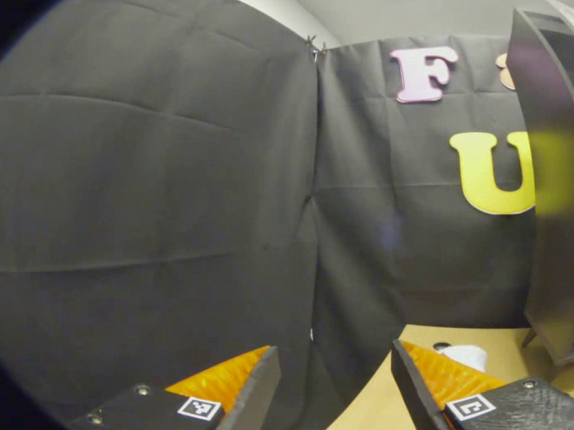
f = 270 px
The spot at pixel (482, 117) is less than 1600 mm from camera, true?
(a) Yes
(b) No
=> (a) Yes
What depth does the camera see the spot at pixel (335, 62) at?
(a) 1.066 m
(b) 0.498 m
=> (a) 1.066 m
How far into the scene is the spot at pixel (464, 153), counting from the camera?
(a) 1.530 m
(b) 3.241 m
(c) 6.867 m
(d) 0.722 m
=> (d) 0.722 m
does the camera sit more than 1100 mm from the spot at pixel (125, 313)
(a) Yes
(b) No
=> (b) No
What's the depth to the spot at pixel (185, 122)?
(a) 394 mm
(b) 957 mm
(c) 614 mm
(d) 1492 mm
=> (c) 614 mm
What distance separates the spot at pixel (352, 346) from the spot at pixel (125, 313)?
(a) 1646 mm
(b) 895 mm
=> (b) 895 mm
